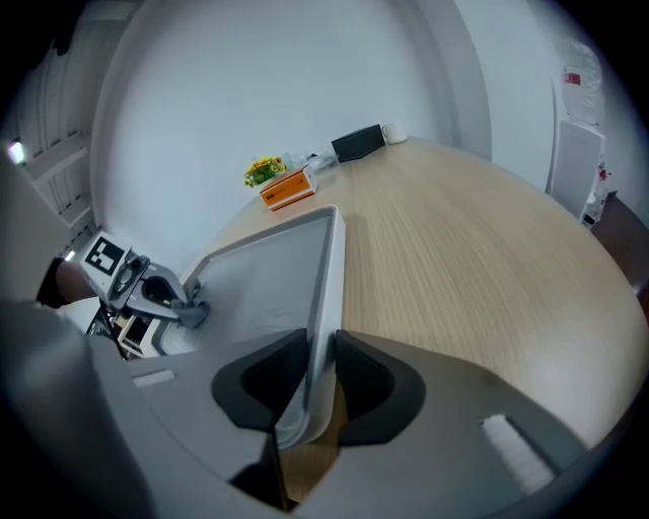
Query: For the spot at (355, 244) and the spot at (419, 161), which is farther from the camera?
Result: spot at (419, 161)
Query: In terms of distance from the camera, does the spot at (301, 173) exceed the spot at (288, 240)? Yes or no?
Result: yes
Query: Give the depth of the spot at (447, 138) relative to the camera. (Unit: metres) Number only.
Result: 0.567
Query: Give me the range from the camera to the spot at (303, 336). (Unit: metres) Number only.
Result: 0.095
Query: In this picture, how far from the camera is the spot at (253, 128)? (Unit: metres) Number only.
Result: 0.667
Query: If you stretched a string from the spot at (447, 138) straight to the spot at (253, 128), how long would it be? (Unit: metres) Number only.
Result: 1.083
